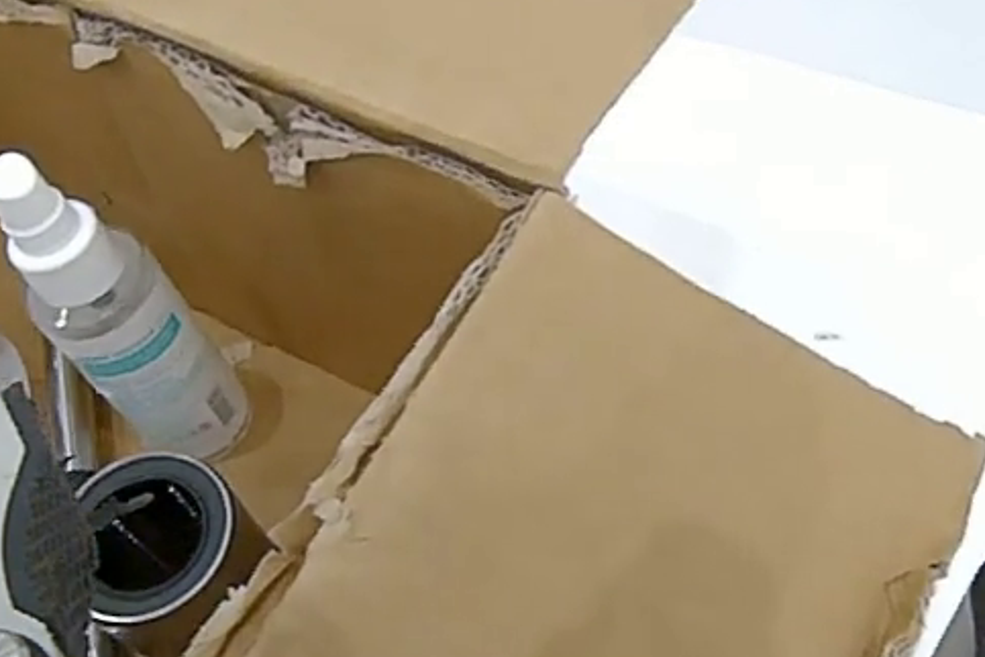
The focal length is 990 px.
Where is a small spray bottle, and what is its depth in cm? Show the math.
Location: (111, 319)
Endpoints: (54, 347), (160, 267)
Size in the image = √((160 - 54)² + (347 - 267)²) = 133 px
True size ≈ 3.9 cm
Distance = focal length × true size / size in the image = 990 × 3.9 / 133 = 29.0 cm
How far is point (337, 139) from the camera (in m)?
0.26
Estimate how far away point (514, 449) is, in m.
0.21
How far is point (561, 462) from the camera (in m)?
0.21
